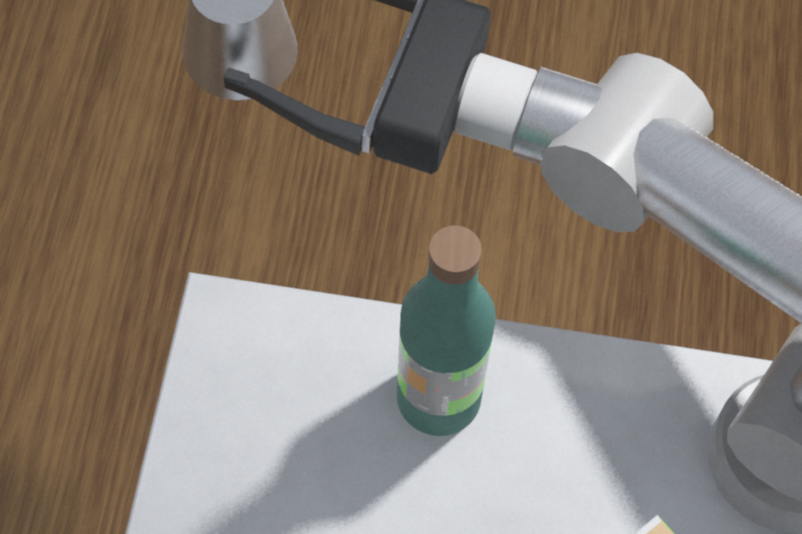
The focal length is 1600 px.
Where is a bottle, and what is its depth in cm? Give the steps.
Location: (445, 337)
Opposite edges: (399, 327), (493, 333)
Size in the image = sqrt((493 - 399)^2 + (333 - 327)^2) = 94 px
Physical size: about 5.8 cm
Depth = focal length * physical size / size in the image = 1600 * 5.8 / 94 = 98.7 cm
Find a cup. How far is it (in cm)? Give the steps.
Location: (238, 42)
Opposite edges: (182, 50), (296, 50)
Size in the image = 296 - 182 = 114 px
Physical size: about 8.0 cm
Depth = focal length * physical size / size in the image = 1600 * 8.0 / 114 = 112.3 cm
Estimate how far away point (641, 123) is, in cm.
103.2
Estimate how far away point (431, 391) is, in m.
1.04
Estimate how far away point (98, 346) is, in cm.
209.6
